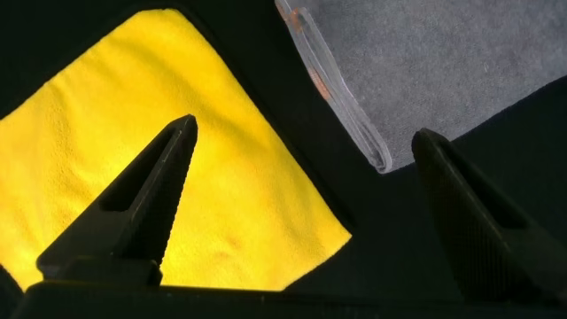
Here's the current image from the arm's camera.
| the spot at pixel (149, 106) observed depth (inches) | 9.7 |
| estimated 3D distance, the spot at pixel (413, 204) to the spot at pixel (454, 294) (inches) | 3.6 |
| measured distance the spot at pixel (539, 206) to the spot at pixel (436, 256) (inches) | 3.9 |
